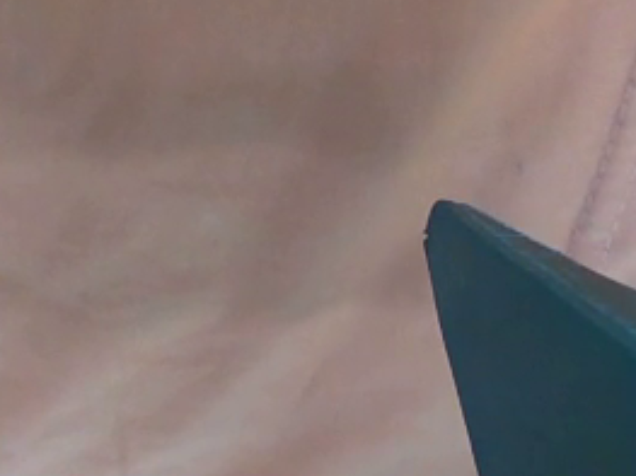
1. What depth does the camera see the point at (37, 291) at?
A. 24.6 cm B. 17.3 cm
B.
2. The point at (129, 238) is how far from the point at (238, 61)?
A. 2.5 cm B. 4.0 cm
B.
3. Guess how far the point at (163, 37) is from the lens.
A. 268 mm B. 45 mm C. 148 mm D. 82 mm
C.
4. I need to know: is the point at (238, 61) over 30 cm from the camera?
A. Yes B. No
B.
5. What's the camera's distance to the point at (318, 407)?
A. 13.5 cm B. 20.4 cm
B.
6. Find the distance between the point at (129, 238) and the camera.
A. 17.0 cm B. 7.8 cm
A.
